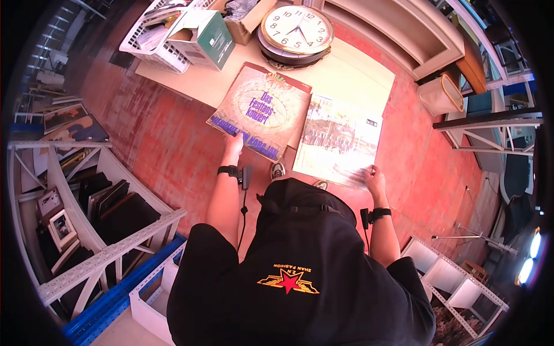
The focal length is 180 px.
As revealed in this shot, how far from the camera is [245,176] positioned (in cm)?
53.0

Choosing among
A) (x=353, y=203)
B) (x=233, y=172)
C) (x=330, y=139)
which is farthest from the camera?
(x=353, y=203)

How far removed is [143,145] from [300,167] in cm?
175.1

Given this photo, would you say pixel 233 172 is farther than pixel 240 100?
No

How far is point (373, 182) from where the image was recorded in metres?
0.530

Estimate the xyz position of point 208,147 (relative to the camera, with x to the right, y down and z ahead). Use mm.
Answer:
(-607, -176, 1493)

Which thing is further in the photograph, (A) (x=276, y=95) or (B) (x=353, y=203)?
(B) (x=353, y=203)

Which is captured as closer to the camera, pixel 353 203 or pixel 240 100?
pixel 240 100

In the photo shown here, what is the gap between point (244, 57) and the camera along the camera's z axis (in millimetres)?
657

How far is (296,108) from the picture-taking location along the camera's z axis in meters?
0.665

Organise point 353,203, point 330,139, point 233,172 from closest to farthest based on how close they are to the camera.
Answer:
point 233,172, point 330,139, point 353,203

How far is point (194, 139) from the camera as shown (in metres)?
1.492

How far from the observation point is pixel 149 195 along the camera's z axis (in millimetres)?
1396

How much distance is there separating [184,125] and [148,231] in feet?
3.282

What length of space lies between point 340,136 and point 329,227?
408mm

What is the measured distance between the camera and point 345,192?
145.2cm

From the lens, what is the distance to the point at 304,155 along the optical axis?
0.645 meters

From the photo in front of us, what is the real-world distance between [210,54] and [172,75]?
0.990ft

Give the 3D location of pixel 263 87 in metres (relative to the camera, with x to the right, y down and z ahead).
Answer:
(-0.051, -0.325, 0.665)

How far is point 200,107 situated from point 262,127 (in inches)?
42.59

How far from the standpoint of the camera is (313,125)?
637mm

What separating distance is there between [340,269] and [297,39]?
0.714m

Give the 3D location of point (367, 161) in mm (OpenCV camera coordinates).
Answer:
(354, -26, 633)
